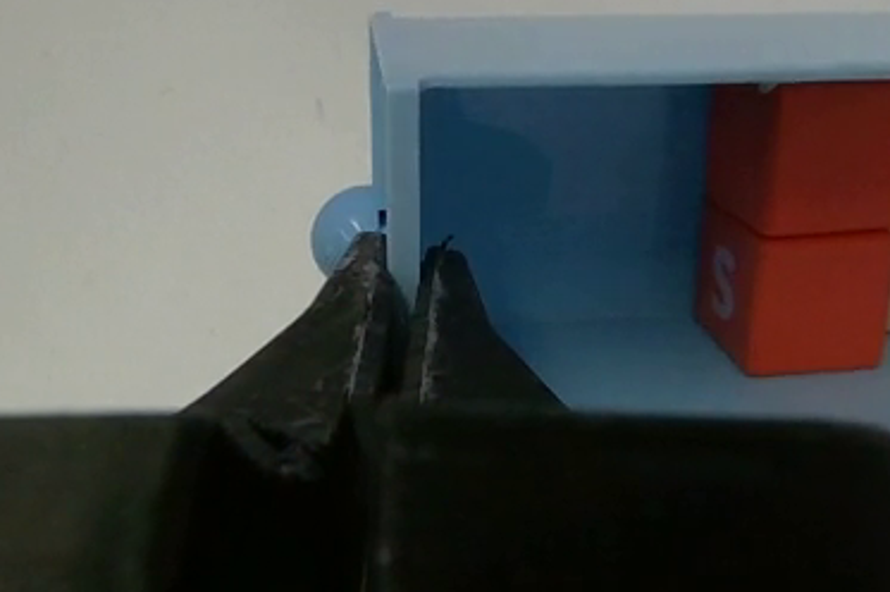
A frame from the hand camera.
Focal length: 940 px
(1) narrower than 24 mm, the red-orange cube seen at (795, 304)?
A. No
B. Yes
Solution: A.
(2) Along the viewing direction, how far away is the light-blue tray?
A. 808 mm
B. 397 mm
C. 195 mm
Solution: C.
